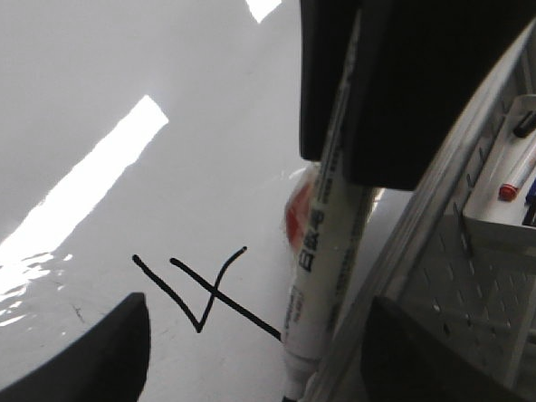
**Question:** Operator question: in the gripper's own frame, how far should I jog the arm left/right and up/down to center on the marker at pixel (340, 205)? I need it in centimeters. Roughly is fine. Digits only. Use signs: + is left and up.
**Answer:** -2, 3

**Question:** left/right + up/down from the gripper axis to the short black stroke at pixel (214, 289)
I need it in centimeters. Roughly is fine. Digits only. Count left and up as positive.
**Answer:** 2, -5

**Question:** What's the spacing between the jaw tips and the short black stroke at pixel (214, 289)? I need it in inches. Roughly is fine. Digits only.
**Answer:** 4

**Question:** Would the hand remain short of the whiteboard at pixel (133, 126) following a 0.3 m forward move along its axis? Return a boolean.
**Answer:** false

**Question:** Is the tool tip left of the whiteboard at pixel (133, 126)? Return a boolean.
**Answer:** false

